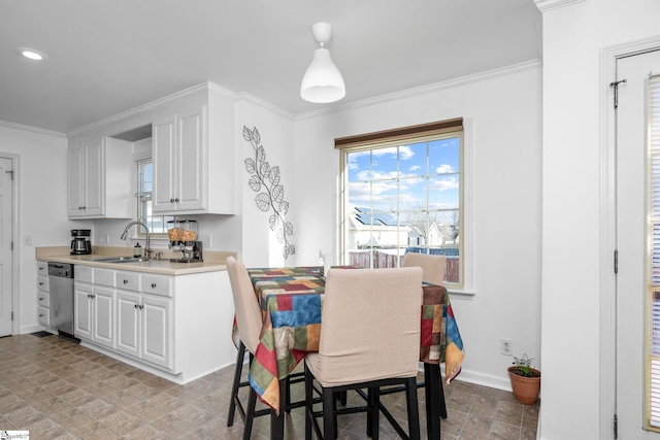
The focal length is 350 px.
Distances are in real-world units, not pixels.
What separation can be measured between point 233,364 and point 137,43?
2.66 metres

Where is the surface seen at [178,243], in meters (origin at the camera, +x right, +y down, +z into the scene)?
(-1.53, 0.24, 3.58)

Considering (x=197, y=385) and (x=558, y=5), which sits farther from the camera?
(x=197, y=385)

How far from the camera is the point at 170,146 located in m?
3.35

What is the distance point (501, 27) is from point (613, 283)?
1633mm

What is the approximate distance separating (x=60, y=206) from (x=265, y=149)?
298 centimetres

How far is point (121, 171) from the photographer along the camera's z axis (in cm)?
421

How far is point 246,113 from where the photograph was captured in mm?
3395

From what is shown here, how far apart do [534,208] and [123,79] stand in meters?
3.45

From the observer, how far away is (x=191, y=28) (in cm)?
222

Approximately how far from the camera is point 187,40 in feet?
7.75

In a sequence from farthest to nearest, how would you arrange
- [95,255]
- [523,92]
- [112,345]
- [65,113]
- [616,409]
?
[95,255], [65,113], [112,345], [523,92], [616,409]

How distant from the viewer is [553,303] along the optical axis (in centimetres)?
186

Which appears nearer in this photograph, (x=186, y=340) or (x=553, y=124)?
(x=553, y=124)

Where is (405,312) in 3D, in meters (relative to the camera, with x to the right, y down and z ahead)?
(0.33, 0.41, 1.55)

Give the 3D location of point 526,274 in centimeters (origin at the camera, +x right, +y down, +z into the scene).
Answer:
(148, 41, 265)

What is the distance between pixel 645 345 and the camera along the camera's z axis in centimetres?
166

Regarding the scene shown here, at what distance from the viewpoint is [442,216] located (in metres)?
3.11

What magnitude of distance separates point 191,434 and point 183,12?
2473mm

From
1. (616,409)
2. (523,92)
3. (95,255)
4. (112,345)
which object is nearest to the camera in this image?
(616,409)

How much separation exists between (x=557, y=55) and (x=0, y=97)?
4508 millimetres

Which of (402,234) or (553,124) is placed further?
(402,234)

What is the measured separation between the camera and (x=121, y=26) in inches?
86.0
